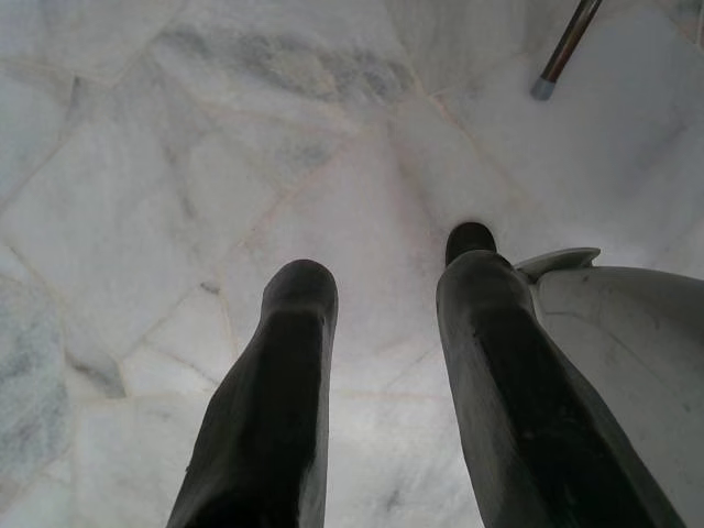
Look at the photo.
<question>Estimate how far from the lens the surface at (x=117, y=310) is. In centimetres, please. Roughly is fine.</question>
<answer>67 centimetres</answer>
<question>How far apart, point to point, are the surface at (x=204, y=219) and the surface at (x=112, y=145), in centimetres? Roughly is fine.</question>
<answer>17 centimetres</answer>
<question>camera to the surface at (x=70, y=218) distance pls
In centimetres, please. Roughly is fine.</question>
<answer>67 centimetres</answer>
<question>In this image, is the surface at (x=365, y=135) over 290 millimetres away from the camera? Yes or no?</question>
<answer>yes</answer>
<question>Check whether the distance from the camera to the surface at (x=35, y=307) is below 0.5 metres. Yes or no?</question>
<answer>no</answer>
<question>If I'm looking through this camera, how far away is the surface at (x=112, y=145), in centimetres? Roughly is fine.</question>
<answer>66 centimetres</answer>
